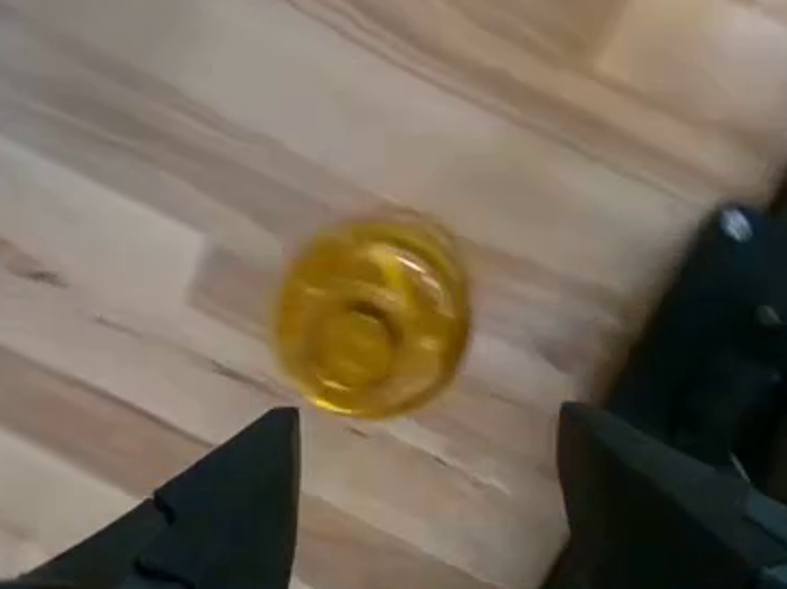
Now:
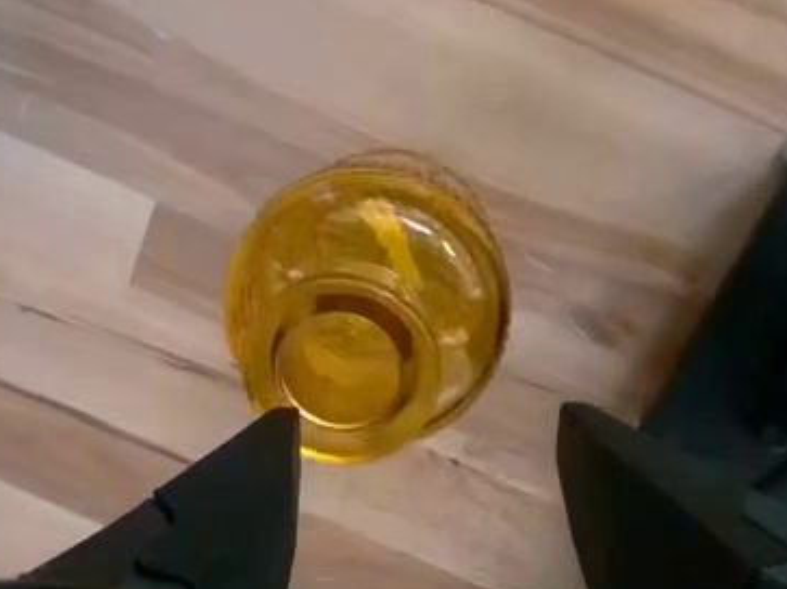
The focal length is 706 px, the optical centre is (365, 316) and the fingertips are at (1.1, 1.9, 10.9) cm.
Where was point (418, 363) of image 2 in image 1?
[405, 348]
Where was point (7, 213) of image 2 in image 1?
[94, 244]
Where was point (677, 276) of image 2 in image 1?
[615, 314]
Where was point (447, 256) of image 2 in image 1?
[429, 287]
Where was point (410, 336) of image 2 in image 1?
[401, 332]
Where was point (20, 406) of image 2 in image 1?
[88, 400]
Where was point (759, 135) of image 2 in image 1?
[678, 209]
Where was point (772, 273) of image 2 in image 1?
[683, 315]
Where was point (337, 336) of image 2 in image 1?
[352, 327]
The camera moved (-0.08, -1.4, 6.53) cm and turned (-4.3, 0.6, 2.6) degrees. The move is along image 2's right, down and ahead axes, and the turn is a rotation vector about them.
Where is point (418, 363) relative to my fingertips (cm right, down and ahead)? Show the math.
In image 1: (405, 348)
Lens distortion: small
With the camera's turn undone = (405, 348) rotated by (4.3, -0.6, -2.6) degrees = (398, 293)
Shift in y = 293 - 363 = -70 px
Pixels from centre = 293 - 316 = -23 px
Depth = (focal length × move down - pixels from centre × move ahead) / shift = (706 × (-1.4) - (-23) × 6.53) / (-70) = (-988.4 - (-150.19)) / (-70) = -838.21 / (-70) = 12.0 cm
Right of the camera = (x - centre x) × depth / focal length = (418 - 365) × 12.0 / 706 = 0.9 cm
Down from the camera = (y - centre y) × depth / focal length = (363 - 316) × 12.0 / 706 = 0.8 cm
Offset = (right, down, depth) - fingertips = (0.9, 0.8, 12.0) - (1.1, 1.9, 10.9) = (-0.2, -1.1, 1.1) cm
Is that point where the fingertips would close? maybe
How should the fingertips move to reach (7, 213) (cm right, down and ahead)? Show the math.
In image 1: (94, 244)
Lens distortion: small
With the camera's turn undone = (94, 244) rotated by (4.3, -0.6, -2.6) degrees = (78, 202)
Shift in x = 78 - 7 = 71 px
Pixels from centre = 78 - 365 = -287 px
Depth = (focal length × move right - pixels from centre × move ahead) / shift = (706 × (-0.08) - (-287) × 6.53) / 71 = (-56.48 - (-1874.11)) / 71 = 1817.63 / 71 = 25.6 cm
Right of the camera ≈ -13.2 cm
Down from the camera ≈ -3.7 cm
Offset = (right, down, depth) - fingertips = (-13.2, -3.7, 25.6) - (1.1, 1.9, 10.9) = (-14.3, -5.6, 14.7) cm
Is that point where the fingertips would close? no
